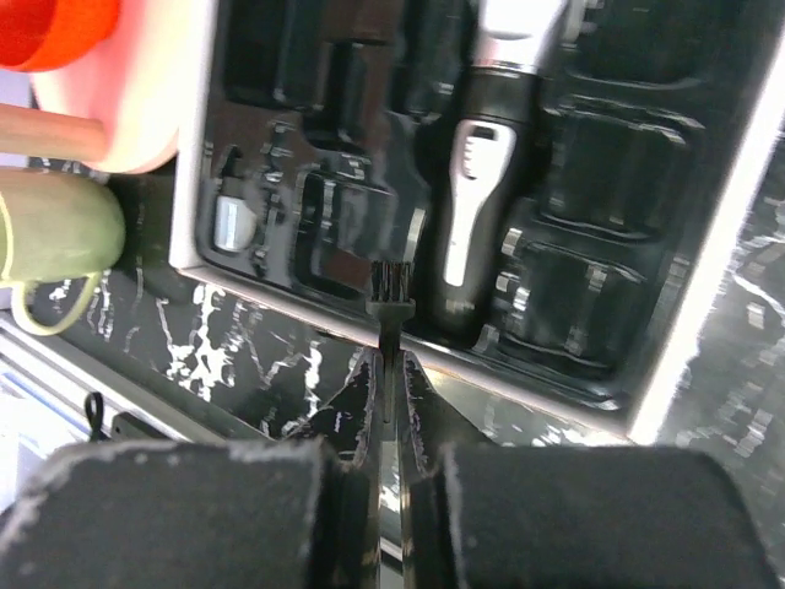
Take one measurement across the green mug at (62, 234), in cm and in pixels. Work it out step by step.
Actual span ≈ 12.0 cm
Opposite edges: (62, 173), (62, 330)
Span in the image = 330 - 173 = 157 px
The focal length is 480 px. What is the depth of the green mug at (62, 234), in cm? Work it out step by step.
Distance = focal length * actual span / span in the image = 480 * 12.0 / 157 = 36.7 cm
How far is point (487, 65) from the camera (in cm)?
20.8
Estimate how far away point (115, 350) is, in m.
0.428
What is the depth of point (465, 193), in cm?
21.9
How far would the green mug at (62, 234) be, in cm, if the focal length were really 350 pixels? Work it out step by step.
Distance = focal length * actual span / span in the image = 350 * 12.0 / 157 = 26.8 cm
